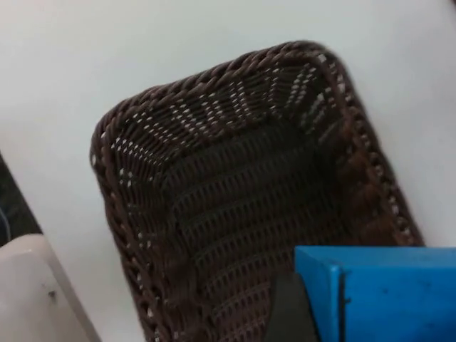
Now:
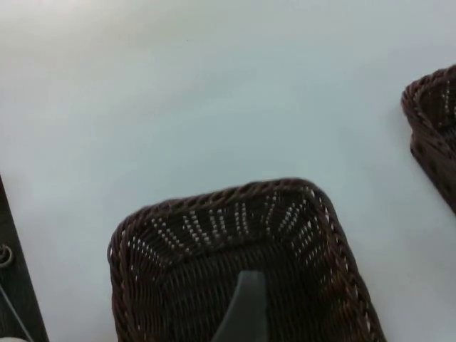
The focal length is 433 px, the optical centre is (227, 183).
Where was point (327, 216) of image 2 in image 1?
[341, 86]
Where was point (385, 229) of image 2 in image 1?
[412, 89]
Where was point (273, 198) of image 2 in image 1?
[275, 70]
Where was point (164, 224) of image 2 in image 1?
[150, 118]
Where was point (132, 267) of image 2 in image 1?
[121, 171]
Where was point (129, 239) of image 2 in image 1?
[111, 142]
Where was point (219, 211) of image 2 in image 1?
[212, 94]
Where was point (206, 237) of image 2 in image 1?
[202, 126]
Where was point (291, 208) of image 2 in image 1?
[297, 80]
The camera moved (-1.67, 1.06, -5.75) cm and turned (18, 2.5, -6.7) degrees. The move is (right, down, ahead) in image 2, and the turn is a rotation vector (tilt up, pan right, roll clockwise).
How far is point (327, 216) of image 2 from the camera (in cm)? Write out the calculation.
Match in image 1: (341, 86)
Lens distortion: small
With the camera's turn undone = (341, 86) rotated by (-18, -2.5, 6.7) degrees = (322, 236)
Disparity in y = 236 - 216 = 20 px
Pixels from centre = 236 - 183 = 53 px
Depth = (focal length * move down - pixels from centre * move ahead) / disparity = (433 * 1.06 - 53 * (-5.75)) / 20 = (458.98 - (-304.75)) / 20 = 763.73 / 20 = 38.2 cm
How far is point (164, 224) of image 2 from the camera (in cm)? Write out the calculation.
Match in image 1: (150, 118)
Lens distortion: small
With the camera's turn undone = (150, 118) rotated by (-18, -2.5, 6.7) degrees = (130, 245)
Disparity in x = 130 - 164 = -34 px
Pixels from centre = 130 - 227 = -97 px
Depth = (focal length * move right - pixels from centre * move ahead) / disparity = (433 * (-1.67) - (-97) * (-5.75)) / (-34) = (-723.11 - 557.75) / (-34) = -1280.86 / (-34) = 37.7 cm
